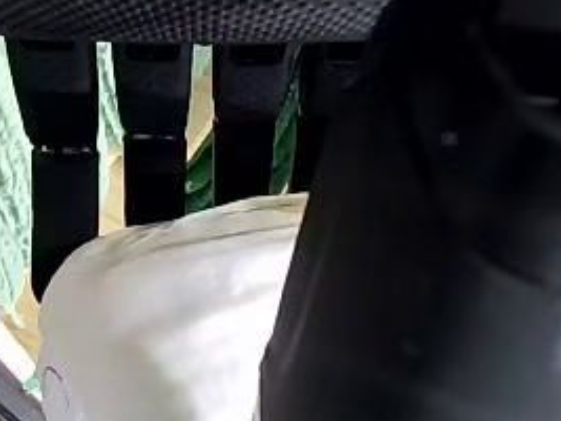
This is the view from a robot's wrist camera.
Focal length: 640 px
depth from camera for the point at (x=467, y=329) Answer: 0.054 meters
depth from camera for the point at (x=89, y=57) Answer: 0.129 meters
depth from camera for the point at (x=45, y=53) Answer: 0.125 meters
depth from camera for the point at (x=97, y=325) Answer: 0.119 meters
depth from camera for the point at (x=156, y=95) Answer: 0.141 meters
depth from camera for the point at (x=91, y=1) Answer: 0.078 meters
